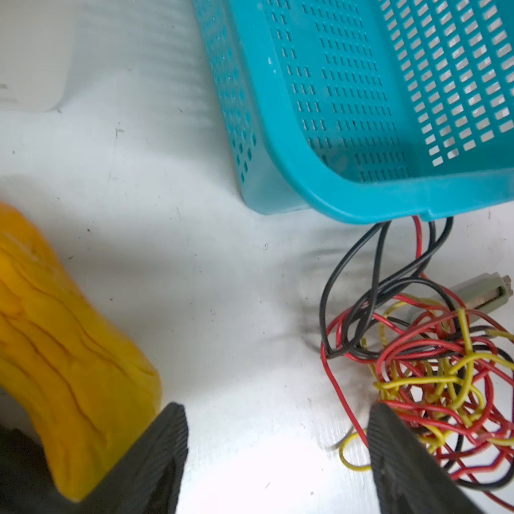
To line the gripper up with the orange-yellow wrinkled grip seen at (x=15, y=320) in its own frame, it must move 2.5 centimeters up.
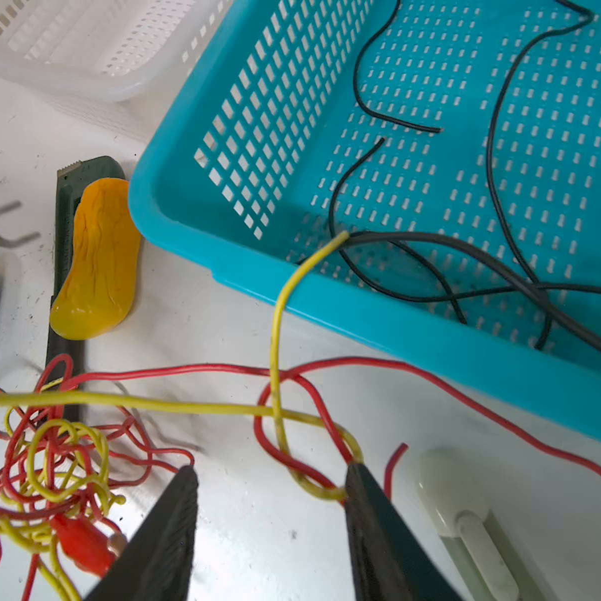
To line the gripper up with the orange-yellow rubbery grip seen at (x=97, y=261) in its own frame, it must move 0.1 centimeters up.
